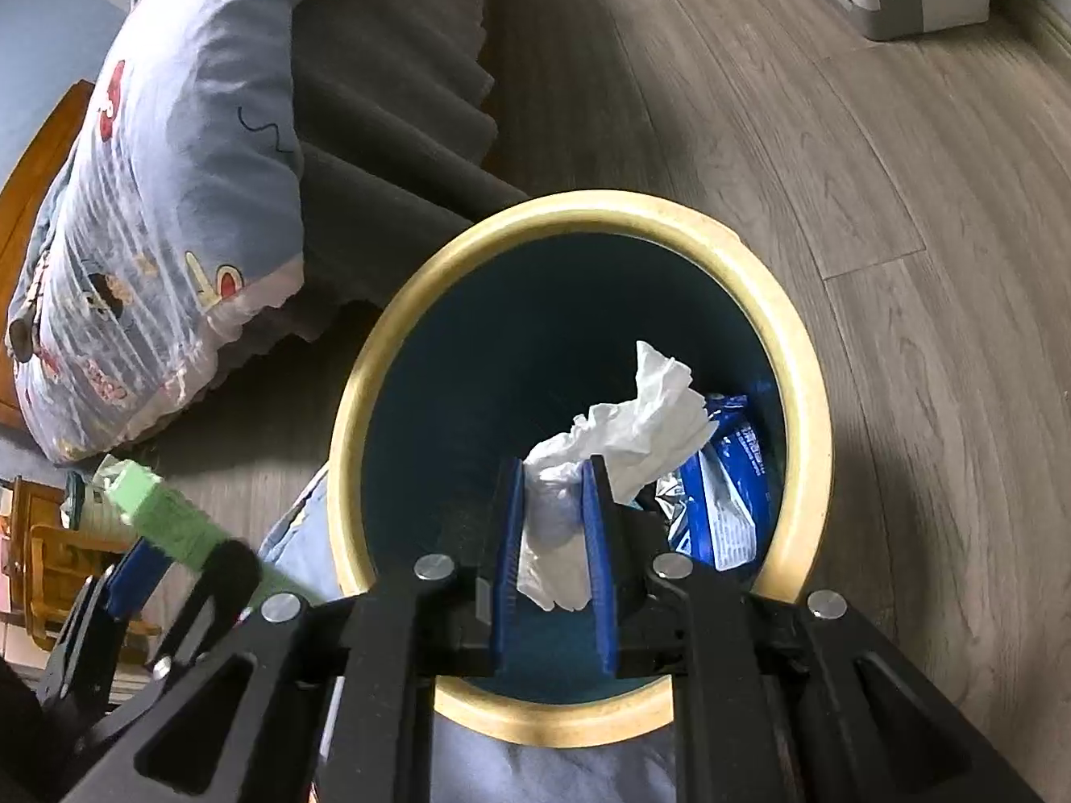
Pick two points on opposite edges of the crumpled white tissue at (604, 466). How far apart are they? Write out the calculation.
Real size ≈ 8.4 cm
Edges: (521, 593), (675, 360)
Size in pixels = √((675 - 521)² + (593 - 360)²) = 279 px
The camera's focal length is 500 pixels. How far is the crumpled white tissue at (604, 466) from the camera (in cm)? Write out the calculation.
Distance from the camera = focal length · real size / size in pixels = 500 · 8.4 / 279 = 15.1 cm
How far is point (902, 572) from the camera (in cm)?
30.1
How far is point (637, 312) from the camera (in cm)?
30.4
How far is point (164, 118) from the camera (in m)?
0.195
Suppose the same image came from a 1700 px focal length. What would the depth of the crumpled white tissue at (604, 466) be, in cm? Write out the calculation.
Distance from the camera = focal length · real size / size in pixels = 1700 · 8.4 / 279 = 51.2 cm
